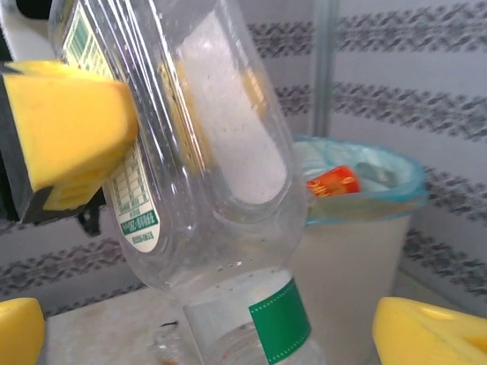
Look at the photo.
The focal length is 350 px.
Q: Which direction, left or right, aligns the end effector with the cream bin at pixel (356,259)?
A: right
Q: How far forward of the tool tip is the cream bin at pixel (356,259), along the tool axis? Report lengths in millimeters. Digits only.
A: 266
